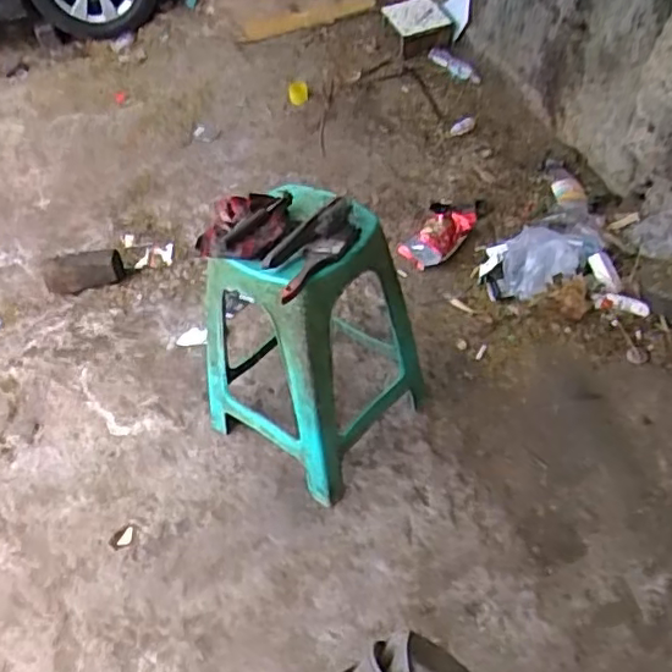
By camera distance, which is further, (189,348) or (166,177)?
(166,177)

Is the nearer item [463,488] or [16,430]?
[463,488]

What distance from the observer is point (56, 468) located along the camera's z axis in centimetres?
145.4

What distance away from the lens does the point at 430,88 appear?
2400 millimetres

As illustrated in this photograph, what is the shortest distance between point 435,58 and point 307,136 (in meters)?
0.516

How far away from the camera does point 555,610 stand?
1.177 m

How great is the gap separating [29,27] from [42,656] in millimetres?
2220

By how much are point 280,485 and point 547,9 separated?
1532 mm

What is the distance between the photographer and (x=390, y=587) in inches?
48.28

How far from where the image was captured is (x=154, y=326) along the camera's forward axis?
67.22 inches

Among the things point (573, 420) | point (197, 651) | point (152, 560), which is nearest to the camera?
point (197, 651)

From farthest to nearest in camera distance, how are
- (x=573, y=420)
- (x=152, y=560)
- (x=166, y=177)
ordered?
1. (x=166, y=177)
2. (x=573, y=420)
3. (x=152, y=560)

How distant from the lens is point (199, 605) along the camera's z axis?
3.958 ft

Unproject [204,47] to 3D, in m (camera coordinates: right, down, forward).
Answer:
(-0.495, -1.090, 2.702)

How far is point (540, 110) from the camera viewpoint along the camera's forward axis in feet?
6.822

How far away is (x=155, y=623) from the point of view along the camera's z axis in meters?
1.188

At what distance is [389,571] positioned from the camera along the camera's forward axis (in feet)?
4.077

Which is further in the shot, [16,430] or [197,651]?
[16,430]

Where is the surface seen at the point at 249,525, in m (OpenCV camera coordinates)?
(-0.156, 0.344, 1.298)

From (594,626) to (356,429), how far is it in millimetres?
520

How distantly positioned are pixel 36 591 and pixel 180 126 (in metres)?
1.521

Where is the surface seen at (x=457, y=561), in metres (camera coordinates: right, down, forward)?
(0.210, 0.389, 1.237)

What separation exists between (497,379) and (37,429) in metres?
0.967
